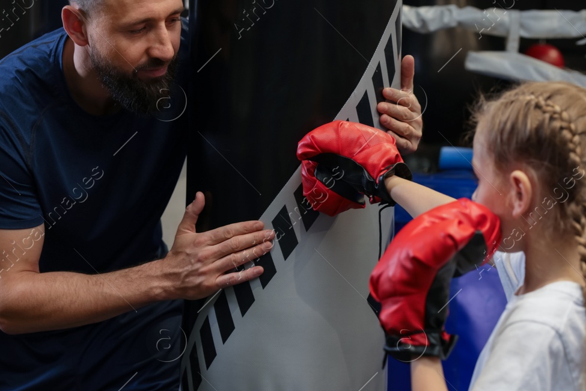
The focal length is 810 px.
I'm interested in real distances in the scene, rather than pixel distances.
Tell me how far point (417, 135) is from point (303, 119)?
0.22 meters

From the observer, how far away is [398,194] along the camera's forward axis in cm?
106

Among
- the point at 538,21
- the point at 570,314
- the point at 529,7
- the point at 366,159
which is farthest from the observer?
the point at 529,7

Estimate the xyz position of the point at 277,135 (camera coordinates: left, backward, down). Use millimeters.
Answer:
(21, -1083, -80)

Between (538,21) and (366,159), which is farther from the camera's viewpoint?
(538,21)

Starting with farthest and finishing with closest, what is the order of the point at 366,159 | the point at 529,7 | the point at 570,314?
the point at 529,7 > the point at 366,159 > the point at 570,314

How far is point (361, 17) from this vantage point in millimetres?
1093

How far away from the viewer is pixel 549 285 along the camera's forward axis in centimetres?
90

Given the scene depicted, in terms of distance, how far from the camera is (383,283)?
882mm

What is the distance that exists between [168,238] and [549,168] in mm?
1525

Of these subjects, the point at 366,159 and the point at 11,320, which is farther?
the point at 11,320

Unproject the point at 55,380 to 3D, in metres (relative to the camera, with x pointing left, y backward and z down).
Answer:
(0.43, -1.43, 0.33)

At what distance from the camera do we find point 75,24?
4.25 ft

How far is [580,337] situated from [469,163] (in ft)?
5.44

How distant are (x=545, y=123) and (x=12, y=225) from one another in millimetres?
827

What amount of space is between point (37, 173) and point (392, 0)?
63cm

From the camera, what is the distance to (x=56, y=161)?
1.34m

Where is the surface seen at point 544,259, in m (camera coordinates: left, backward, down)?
(-0.29, -0.93, 0.07)

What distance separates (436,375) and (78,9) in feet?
2.64

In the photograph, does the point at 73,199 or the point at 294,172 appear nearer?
the point at 294,172

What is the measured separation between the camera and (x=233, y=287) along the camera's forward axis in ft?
3.70

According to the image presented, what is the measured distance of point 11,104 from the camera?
4.29 feet

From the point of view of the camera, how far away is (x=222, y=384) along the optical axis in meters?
1.11
